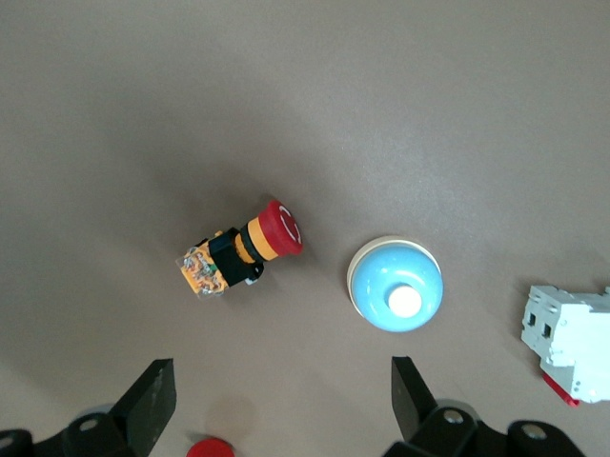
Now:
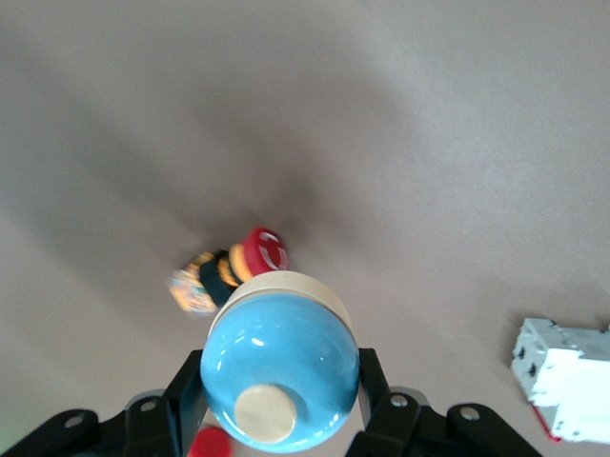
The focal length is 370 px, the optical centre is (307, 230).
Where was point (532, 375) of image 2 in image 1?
[547, 337]
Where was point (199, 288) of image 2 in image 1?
[211, 265]
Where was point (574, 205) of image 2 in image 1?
[566, 172]
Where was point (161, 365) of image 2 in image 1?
hidden
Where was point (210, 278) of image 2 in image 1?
[224, 254]
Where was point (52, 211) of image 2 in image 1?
[44, 196]
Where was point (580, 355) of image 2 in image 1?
[591, 309]
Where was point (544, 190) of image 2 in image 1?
[539, 159]
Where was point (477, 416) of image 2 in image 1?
on the gripper
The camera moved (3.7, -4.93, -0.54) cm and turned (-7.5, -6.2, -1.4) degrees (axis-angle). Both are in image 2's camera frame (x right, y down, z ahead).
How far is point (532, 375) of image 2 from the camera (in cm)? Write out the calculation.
Same point in image 1: (547, 337)
Lens distortion: small
With the camera's turn undone = (547, 337) rotated by (7.5, 6.2, 1.4) degrees = (597, 299)
Disparity in y = 299 − 375 = -76 px
Pixels from centre = 299 − 230 = 69 px
Depth = (focal length × move down − pixels from centre × move ahead) ÷ disparity = (370 × (-4.93) − 69 × (-0.54)) ÷ (-76) = (-1824.1 − (-37.26)) ÷ (-76) = -1786.84 ÷ (-76) = 23.5 cm
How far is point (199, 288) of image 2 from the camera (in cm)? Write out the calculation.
Same point in image 1: (211, 265)
Lens distortion: small
With the camera's turn undone = (211, 265) rotated by (7.5, 6.2, 1.4) degrees = (253, 214)
Disparity in y = 214 − 288 = -74 px
Pixels from centre = 214 − 230 = -16 px
Depth = (focal length × move down − pixels from centre × move ahead) ÷ disparity = (370 × (-4.93) − (-16) × (-0.54)) ÷ (-74) = (-1824.1 − 8.64) ÷ (-74) = -1832.74 ÷ (-74) = 24.8 cm
